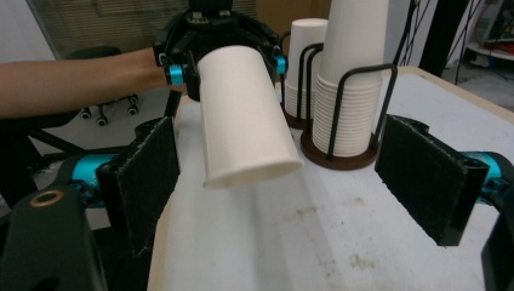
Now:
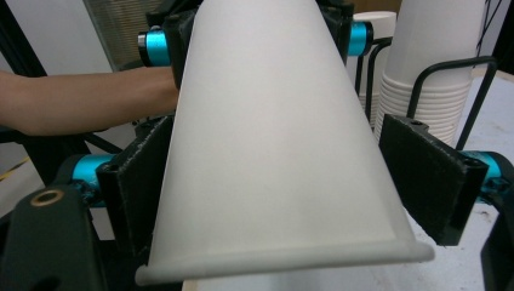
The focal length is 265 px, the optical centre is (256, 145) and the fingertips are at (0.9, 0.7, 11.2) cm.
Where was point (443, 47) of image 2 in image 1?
[358, 56]
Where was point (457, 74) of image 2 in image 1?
[369, 77]
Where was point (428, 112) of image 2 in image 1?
[351, 106]
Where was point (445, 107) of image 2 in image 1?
[363, 102]
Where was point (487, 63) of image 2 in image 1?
[390, 69]
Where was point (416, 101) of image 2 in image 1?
[340, 98]
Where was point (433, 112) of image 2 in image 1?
[354, 106]
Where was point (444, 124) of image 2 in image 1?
[363, 115]
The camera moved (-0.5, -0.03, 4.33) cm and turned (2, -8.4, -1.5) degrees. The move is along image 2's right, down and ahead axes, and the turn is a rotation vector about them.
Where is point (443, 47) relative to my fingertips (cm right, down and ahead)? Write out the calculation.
In image 1: (358, 56)
Lens distortion: small
Corrected for the turn = (358, 56) rotated by (-2, 8.4, 1.5) degrees = (407, 64)
Parallax in x = 407 - 443 = -36 px
Pixels from centre = 407 - 256 = 151 px
Depth = (focal length · move right - pixels from centre · move ahead) / parallax = (265 · (-0.5) - 151 · 4.33) / (-36) = (-132.5 - 653.83) / (-36) = -786.33 / (-36) = 21.8 cm
Right of the camera = (x - centre x) · depth / focal length = (443 - 256) · 21.8 / 265 = 15.4 cm
Down from the camera = (y - centre y) · depth / focal length = (47 - 145) · 21.8 / 265 = -8.1 cm
From the fingertips = (right, down, depth) - fingertips = (15.4, -8.1, 21.8) - (0.9, 0.7, 11.2) = (14.5, -8.8, 10.6) cm
Would closing now pinch that exact spot? no
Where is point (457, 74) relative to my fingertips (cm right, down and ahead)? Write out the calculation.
In image 1: (369, 77)
Lens distortion: small
Corrected for the turn = (369, 77) rotated by (-2, 8.4, 1.5) degrees = (419, 86)
Parallax in x = 419 - 457 = -38 px
Pixels from centre = 419 - 256 = 163 px
Depth = (focal length · move right - pixels from centre · move ahead) / parallax = (265 · (-0.5) - 163 · 4.33) / (-38) = (-132.5 - 705.79) / (-38) = -838.29 / (-38) = 22.1 cm
Right of the camera ≈ 17.0 cm
Down from the camera ≈ -6.0 cm
From the fingertips = (right, down, depth) - fingertips = (17.0, -6.0, 22.1) - (0.9, 0.7, 11.2) = (16.1, -6.7, 10.9) cm
Would closing now pinch that exact spot? no
